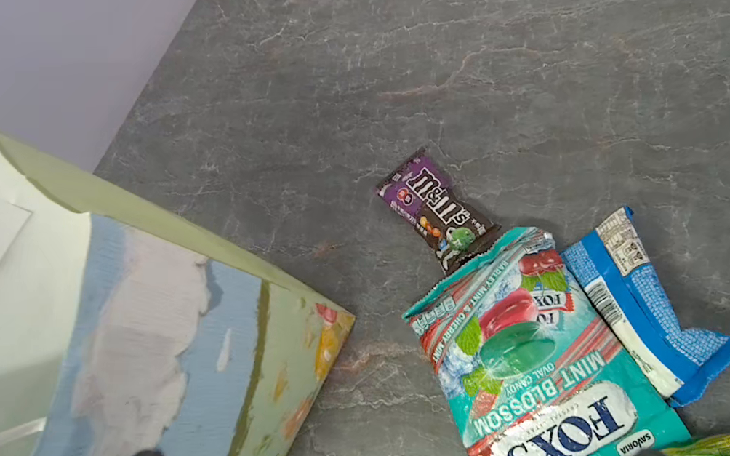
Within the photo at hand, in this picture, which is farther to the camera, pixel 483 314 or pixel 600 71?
pixel 600 71

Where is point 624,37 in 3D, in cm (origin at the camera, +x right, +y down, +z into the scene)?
(23.8, -16.3, 42.7)

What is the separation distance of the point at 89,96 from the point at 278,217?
0.381 metres

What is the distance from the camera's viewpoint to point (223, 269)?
263 mm

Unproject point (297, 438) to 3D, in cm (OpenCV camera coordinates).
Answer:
(-5.5, 16.2, 41.9)

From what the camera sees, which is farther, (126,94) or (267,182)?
(126,94)

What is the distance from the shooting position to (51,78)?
25.89 inches

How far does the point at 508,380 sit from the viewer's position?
0.334 metres

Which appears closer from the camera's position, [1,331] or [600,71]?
[1,331]

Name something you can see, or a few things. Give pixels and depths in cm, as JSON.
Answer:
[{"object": "teal packet", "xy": [528, 377], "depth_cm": 32.9}]

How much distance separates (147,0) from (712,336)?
79.7cm

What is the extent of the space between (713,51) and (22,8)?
0.760 metres

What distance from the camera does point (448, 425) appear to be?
0.371 meters

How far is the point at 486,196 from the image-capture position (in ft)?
1.406

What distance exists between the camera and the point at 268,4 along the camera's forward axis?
67.6cm

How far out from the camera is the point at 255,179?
1.823ft

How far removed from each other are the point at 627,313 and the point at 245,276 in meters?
0.249

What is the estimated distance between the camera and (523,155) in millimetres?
427
